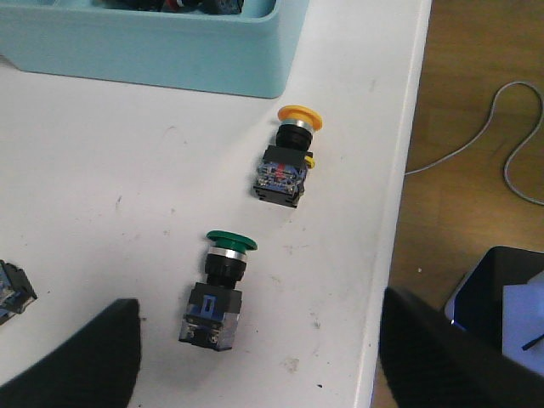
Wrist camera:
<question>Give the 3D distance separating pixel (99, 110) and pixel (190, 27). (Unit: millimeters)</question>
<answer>151 mm</answer>
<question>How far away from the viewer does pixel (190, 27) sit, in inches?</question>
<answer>12.0 in</answer>
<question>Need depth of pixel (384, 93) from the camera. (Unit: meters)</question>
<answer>0.363 m</answer>
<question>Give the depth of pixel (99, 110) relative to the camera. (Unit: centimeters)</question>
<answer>40.2 cm</answer>
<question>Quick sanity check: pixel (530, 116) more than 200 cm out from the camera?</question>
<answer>nope</answer>
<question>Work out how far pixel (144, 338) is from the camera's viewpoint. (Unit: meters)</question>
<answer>0.307 m</answer>
